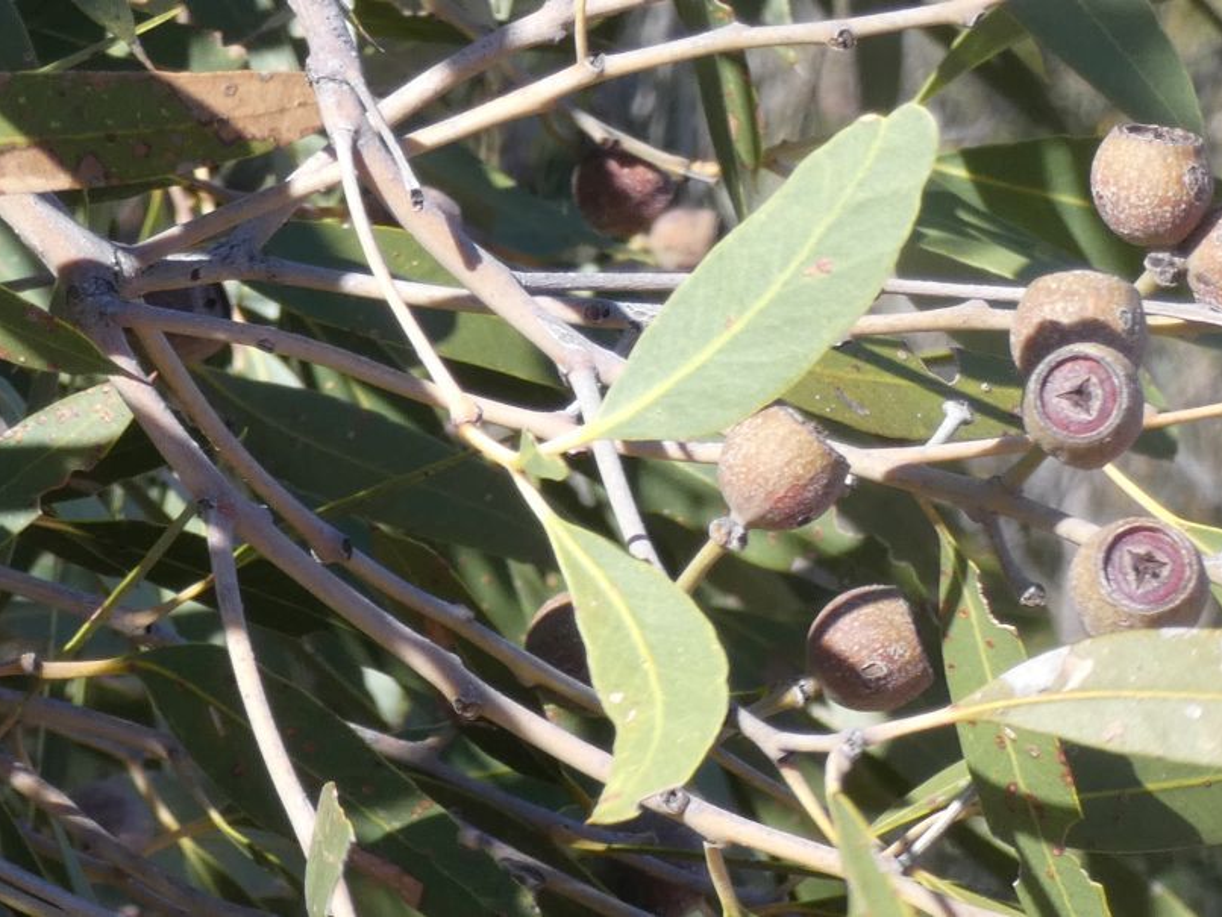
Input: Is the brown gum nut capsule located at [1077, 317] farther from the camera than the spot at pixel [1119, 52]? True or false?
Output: False.
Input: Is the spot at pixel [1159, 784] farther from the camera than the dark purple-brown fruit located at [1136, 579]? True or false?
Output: True.
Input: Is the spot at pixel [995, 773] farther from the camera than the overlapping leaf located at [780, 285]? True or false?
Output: True.
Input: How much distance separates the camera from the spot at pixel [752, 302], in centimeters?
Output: 27.9cm.
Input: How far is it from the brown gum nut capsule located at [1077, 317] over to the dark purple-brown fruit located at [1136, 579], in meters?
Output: 0.029m.
